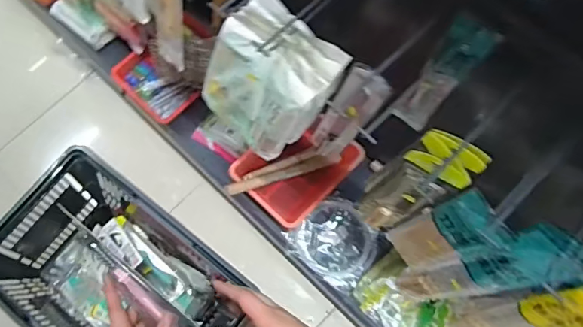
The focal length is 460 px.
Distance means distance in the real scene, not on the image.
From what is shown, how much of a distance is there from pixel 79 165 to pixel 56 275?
28.7 centimetres

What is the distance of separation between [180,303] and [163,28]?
641 mm

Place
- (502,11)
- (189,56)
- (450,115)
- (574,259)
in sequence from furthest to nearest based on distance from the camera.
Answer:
(450,115), (189,56), (502,11), (574,259)

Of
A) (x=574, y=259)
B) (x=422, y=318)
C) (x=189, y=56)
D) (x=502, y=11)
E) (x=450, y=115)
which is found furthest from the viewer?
(x=450, y=115)

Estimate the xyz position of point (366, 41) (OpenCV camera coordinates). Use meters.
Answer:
(0.202, -0.356, 1.460)

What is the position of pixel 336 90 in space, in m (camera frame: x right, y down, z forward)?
(0.076, -0.138, 0.930)

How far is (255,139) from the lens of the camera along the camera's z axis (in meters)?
1.069

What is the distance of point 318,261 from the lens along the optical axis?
147.1cm

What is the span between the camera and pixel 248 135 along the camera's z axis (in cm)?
107.7

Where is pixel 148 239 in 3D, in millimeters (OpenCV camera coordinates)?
(-334, 177, 1033)

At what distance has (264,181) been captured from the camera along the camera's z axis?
4.833 ft

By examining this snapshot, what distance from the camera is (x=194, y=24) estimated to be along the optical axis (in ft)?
4.889

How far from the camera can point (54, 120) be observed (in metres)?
1.737

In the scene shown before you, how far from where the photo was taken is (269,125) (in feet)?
3.318

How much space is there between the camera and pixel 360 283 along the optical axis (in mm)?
1459

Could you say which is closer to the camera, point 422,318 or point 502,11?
point 502,11

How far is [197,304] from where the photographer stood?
976 mm

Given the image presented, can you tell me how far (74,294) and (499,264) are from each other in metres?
0.839

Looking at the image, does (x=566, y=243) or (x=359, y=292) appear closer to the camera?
(x=566, y=243)

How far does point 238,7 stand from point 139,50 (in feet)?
2.302

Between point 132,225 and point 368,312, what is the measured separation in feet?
2.463

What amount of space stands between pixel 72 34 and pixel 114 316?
1.431m

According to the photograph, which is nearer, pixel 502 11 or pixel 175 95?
pixel 502 11
